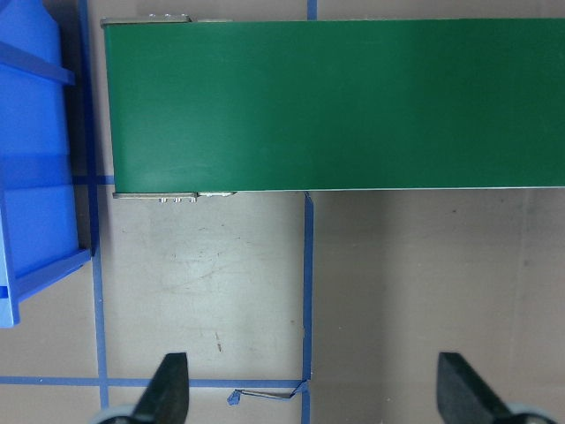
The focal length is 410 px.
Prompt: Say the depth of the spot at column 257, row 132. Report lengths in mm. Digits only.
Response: 377

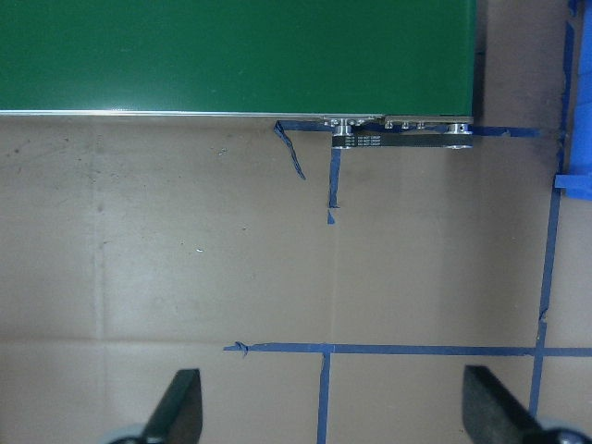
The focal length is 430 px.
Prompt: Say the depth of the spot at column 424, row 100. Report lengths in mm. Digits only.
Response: 377

